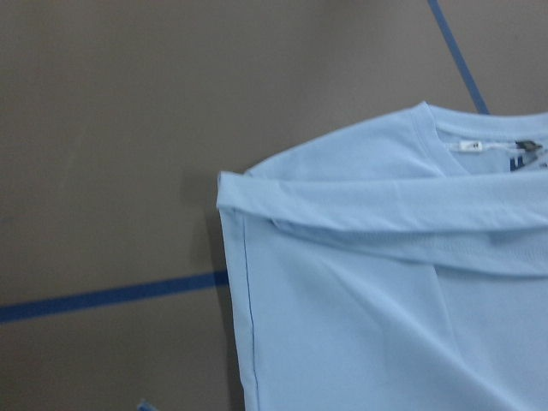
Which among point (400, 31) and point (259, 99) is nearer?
point (259, 99)

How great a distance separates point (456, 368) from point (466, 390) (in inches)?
0.54

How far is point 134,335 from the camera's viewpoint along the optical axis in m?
0.235

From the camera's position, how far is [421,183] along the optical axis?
302mm

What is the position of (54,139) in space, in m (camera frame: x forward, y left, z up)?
(0.275, 0.152, 0.048)

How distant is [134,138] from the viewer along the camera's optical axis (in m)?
0.284

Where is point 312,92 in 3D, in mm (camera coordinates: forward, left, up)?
(322, -31, 94)

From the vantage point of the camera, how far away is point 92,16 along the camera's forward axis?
0.318m

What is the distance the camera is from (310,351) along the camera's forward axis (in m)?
0.243

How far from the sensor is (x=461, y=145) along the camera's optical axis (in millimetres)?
321

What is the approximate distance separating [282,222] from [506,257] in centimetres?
16.6

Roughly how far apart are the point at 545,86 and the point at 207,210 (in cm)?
32.6

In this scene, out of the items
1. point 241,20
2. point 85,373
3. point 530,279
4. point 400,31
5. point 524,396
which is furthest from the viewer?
point 400,31

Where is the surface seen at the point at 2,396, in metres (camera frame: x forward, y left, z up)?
(0.214, 0.147, -0.102)

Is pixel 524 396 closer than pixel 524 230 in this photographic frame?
Yes

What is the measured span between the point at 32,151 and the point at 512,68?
1.325 ft

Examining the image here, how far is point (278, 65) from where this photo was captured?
1.071 feet

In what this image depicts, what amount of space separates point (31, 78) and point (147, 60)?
8.4 cm

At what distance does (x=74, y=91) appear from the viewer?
291mm

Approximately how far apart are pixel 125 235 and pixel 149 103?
0.104m

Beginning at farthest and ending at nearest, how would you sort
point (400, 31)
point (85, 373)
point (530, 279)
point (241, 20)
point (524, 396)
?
point (400, 31)
point (241, 20)
point (530, 279)
point (524, 396)
point (85, 373)

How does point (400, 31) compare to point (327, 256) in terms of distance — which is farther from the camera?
point (400, 31)

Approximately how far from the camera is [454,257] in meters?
0.282
